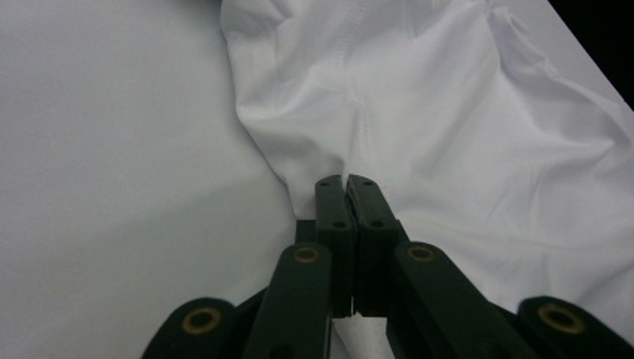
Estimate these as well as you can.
<question>depth check: the surface at (183, 15) vs the surface at (20, 157), which is farther
Return JSON.</question>
<answer>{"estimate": "surface at (183, 15)"}</answer>
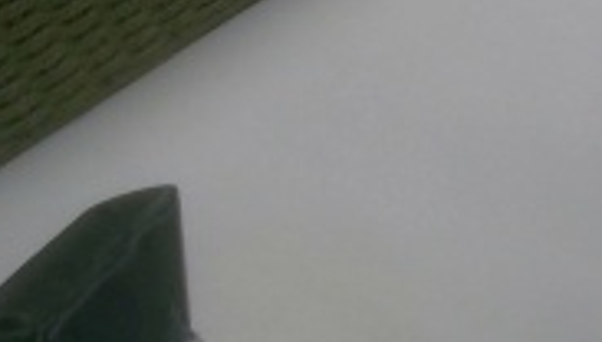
<question>depth check: the surface at (231, 320) vs the surface at (215, 126), which is farther
Return JSON.</question>
<answer>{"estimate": "surface at (215, 126)"}</answer>
